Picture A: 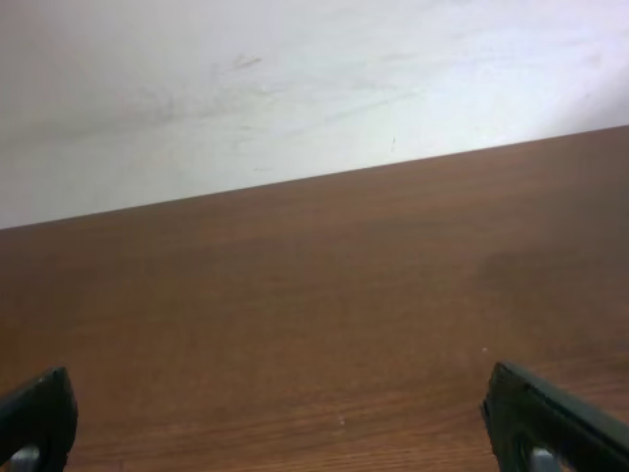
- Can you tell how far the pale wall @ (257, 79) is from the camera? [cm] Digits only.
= 55.5
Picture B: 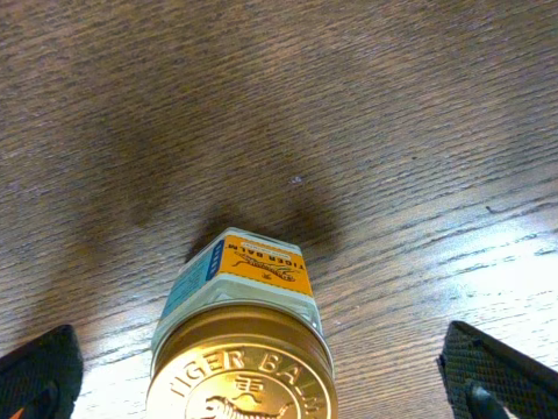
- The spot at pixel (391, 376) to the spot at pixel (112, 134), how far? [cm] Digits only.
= 12.8
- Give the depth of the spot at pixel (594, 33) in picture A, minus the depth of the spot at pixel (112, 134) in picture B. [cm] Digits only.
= 44.8
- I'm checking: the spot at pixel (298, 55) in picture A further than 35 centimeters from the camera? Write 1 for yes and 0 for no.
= 1
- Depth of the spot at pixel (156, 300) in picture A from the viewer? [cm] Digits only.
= 41.8
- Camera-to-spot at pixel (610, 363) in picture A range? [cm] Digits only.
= 28.9
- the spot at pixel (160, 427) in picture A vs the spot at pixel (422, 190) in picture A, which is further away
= spot at pixel (422, 190) in picture A
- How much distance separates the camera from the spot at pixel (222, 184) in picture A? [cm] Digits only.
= 62.2
